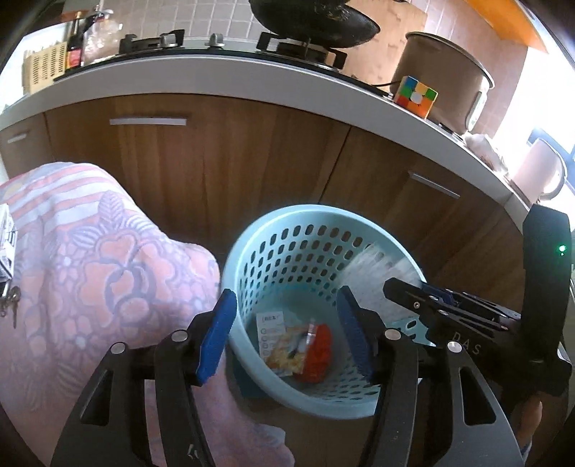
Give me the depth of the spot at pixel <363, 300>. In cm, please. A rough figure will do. 36
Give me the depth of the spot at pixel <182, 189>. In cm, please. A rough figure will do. 35
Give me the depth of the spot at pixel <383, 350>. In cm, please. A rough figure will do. 7
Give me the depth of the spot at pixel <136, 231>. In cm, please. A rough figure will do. 15
